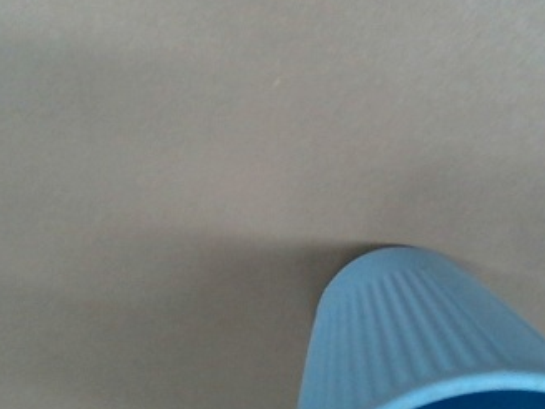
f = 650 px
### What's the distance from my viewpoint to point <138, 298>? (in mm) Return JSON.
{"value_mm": 210}

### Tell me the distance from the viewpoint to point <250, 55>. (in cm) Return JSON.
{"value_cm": 19.3}

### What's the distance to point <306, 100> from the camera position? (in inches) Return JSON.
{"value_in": 7.7}

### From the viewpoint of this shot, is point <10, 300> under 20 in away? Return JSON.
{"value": true}

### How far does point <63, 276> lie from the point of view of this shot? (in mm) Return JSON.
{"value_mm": 210}

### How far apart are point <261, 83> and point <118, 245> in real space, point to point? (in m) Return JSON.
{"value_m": 0.067}

